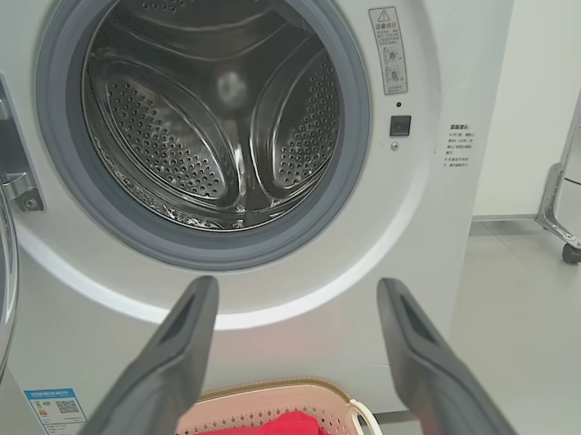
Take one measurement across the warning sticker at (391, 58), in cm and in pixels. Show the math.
Real size ≈ 7.9 cm
Endpoints: (381, 8), (399, 93)
Size in the image = √((399 − 381)² + (93 − 8)²) = 87 px
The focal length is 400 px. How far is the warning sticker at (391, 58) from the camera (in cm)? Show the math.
Depth = focal length × real size / size in the image = 400 × 7.9 / 87 = 36.3 cm
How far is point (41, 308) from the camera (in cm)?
45.7
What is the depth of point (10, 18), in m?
0.340
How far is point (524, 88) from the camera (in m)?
0.987
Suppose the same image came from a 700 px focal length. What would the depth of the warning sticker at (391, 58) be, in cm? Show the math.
Depth = focal length × real size / size in the image = 700 × 7.9 / 87 = 63.6 cm
